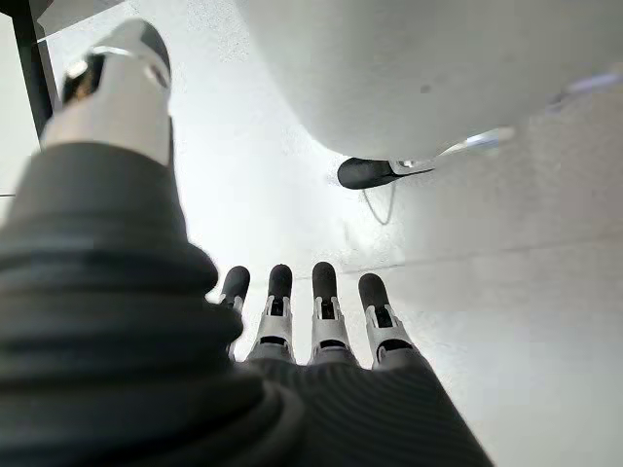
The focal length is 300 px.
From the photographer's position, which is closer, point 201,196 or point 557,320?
point 557,320

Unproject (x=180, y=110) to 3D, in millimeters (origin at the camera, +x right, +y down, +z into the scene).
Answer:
(-211, -205, 593)

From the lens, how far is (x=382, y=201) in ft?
1.992

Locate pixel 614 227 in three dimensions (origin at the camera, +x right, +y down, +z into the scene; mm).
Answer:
(530, 18, 505)

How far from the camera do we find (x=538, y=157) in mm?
528

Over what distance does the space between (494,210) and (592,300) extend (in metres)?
0.199

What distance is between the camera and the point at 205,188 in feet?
2.341

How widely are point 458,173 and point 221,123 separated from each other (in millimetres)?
472

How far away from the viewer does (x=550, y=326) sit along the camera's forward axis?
52.2 cm

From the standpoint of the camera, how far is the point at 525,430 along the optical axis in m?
0.517

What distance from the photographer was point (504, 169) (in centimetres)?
54.3

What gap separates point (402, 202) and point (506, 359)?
0.323 meters

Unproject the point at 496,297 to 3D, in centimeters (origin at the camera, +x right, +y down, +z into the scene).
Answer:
(36.5, 14.3, 54.7)

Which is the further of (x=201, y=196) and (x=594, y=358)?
(x=201, y=196)

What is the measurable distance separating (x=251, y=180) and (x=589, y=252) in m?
0.622

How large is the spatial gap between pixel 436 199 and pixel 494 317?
229mm

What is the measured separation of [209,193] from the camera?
2.340 ft

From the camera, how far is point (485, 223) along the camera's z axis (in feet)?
1.816

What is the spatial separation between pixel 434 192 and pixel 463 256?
128mm

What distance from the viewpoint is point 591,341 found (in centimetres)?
49.2
